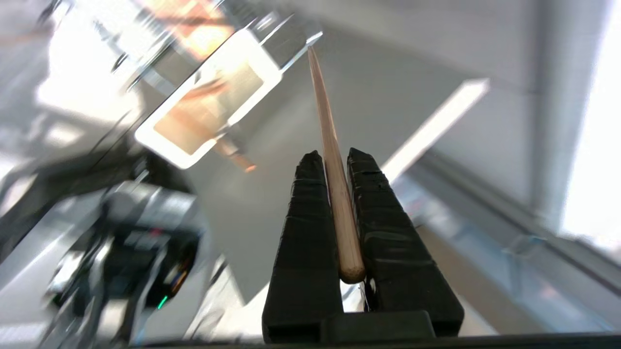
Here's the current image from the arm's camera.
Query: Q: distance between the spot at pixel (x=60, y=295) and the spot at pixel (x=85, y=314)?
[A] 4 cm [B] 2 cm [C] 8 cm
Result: [C]
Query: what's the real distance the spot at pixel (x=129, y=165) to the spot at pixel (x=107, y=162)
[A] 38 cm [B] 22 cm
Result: [B]
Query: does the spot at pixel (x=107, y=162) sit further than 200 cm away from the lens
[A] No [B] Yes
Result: [A]
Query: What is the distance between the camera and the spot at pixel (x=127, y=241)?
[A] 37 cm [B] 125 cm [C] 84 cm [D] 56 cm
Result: [C]
